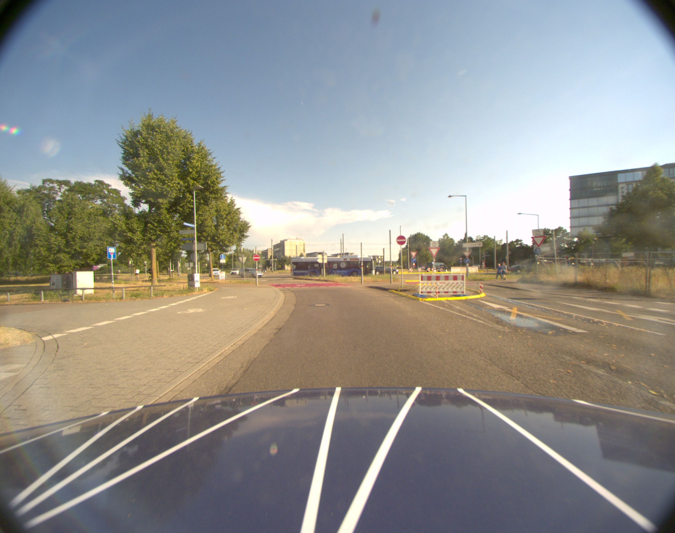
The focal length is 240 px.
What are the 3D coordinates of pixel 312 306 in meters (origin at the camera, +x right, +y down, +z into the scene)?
(-1.14, 1.58, 10.04)

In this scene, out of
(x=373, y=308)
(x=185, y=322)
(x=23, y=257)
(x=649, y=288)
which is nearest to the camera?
(x=185, y=322)

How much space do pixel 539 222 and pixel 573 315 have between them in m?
40.2

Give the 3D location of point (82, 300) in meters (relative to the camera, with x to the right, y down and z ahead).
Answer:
(-13.74, 1.66, 12.71)

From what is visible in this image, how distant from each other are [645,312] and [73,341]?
17026 mm

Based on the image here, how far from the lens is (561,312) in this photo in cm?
823

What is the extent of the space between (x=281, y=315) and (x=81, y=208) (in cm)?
3180

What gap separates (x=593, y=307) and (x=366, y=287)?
40.6ft

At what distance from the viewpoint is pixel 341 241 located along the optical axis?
63511 millimetres

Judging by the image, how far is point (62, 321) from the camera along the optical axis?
25.9ft

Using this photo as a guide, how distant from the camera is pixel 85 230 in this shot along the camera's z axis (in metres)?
25.1

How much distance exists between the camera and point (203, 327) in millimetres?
6863

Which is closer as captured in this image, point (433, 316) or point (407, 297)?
point (433, 316)

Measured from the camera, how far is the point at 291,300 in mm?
11806

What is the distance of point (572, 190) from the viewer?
244 ft

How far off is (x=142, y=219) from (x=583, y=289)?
2705cm

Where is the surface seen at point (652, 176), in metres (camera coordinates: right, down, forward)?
(43.71, -12.89, 33.07)

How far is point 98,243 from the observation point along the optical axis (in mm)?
26533

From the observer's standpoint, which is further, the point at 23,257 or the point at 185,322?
the point at 23,257

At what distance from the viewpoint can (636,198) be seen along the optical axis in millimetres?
31858

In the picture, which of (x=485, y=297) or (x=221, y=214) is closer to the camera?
(x=485, y=297)

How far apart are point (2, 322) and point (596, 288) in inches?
1006

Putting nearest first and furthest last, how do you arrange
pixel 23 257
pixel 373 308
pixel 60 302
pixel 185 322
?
pixel 185 322 < pixel 373 308 < pixel 60 302 < pixel 23 257
